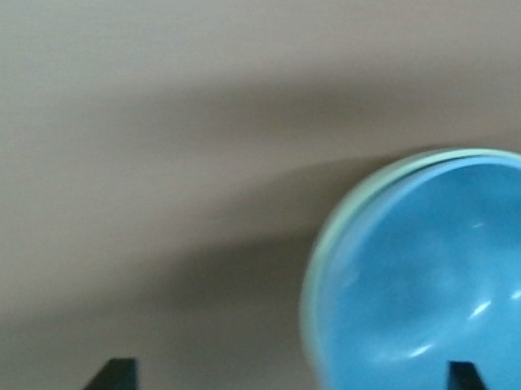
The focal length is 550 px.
**Operator question: how far should I jog the arm left/right and up/down to center on the blue bowl @ x=459, y=255?**
7.6cm to the right and 0.9cm up

**Suppose you drive the end effector forward by 7cm. Would you still come up short of the blue bowl @ x=459, y=255? Answer yes or no.**
Yes

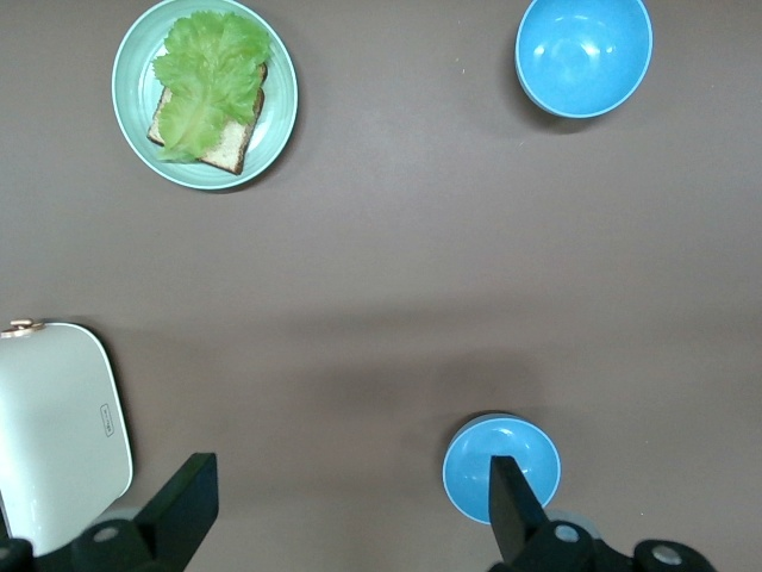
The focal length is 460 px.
**Suppose you drive the end effector forward by 70cm. Would you still come up short of the white appliance @ x=64, y=446? Answer yes or no.**
No

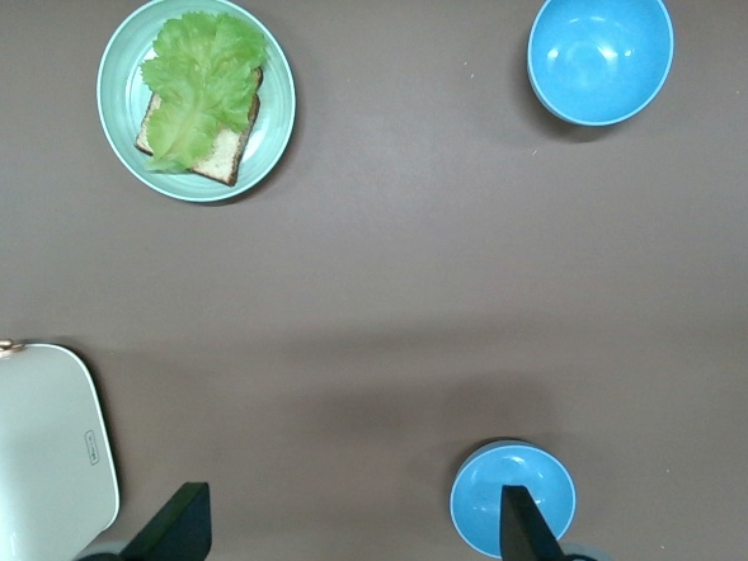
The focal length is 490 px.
**Suppose you drive the end effector forward by 70cm. Would you still come up short of the white appliance @ x=47, y=476? Answer yes or no.**
No

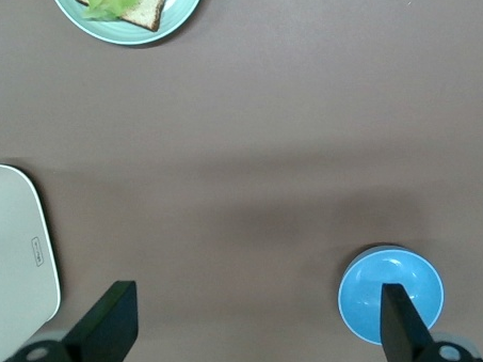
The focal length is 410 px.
**Suppose you drive the end effector forward by 13cm. Would you still come up short of the white appliance @ x=0, y=278? Answer yes or no.**
Yes

